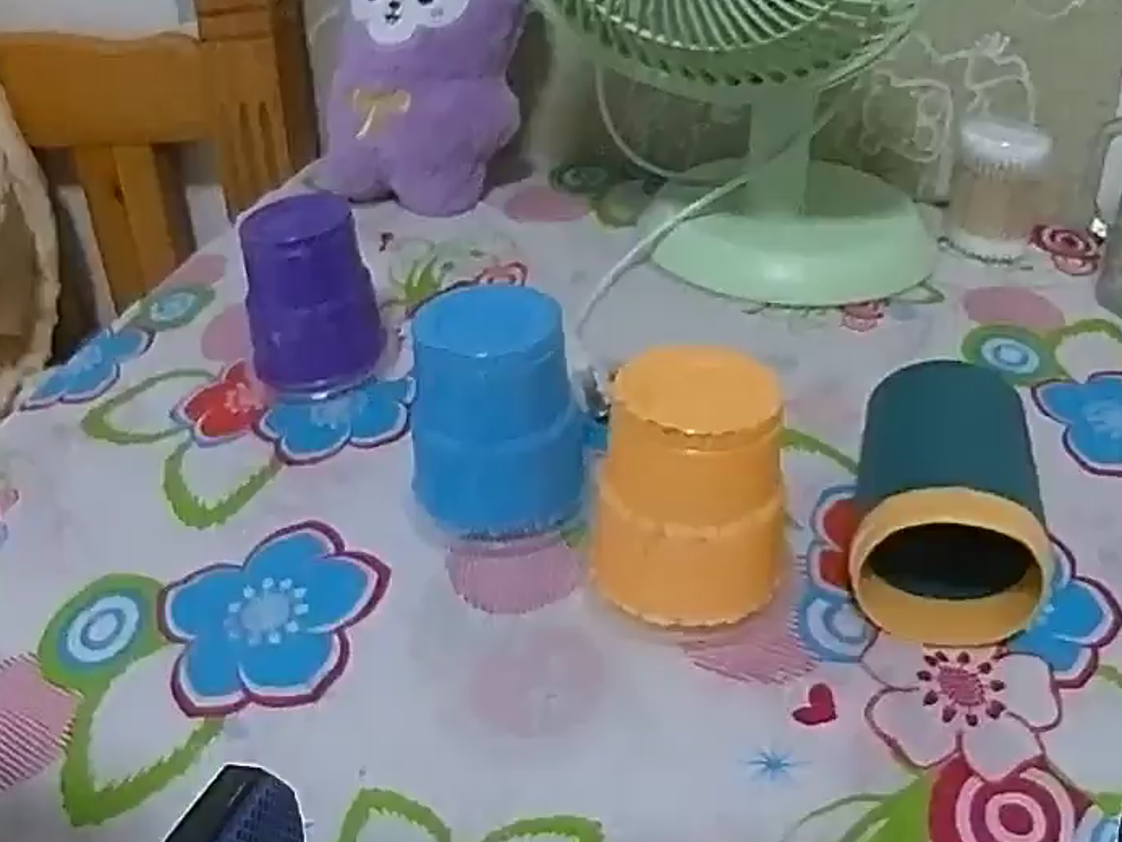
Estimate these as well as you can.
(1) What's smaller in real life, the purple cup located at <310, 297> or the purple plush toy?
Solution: purple cup
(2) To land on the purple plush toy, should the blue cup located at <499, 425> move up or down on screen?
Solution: up
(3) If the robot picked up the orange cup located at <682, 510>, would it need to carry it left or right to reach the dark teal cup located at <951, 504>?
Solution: right
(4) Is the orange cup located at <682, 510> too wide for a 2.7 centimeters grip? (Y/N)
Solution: Y
